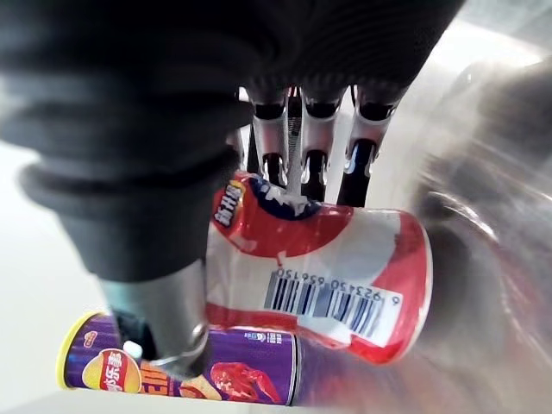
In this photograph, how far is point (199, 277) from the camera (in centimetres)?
7.1

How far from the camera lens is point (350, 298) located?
9.7cm

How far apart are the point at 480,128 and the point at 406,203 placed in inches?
2.11

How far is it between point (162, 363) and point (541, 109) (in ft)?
0.531

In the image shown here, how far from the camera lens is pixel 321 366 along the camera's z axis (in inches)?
8.73

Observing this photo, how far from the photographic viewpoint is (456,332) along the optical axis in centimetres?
11.7

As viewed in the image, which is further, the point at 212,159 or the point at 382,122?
the point at 382,122

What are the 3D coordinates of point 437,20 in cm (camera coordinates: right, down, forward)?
(4.2, -4.9, 6.4)

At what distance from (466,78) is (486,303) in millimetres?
111

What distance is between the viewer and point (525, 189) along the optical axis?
0.327 feet

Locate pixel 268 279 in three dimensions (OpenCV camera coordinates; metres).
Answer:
(0.000, 0.024, 0.099)

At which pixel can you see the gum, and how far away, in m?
[320,275], 0.099 m

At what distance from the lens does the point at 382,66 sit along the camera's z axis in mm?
75

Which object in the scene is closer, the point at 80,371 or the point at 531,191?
the point at 531,191

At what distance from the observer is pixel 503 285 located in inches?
3.98

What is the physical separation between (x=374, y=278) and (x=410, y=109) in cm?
13.3

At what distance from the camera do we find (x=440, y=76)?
0.152 metres

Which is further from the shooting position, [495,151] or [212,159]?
[495,151]
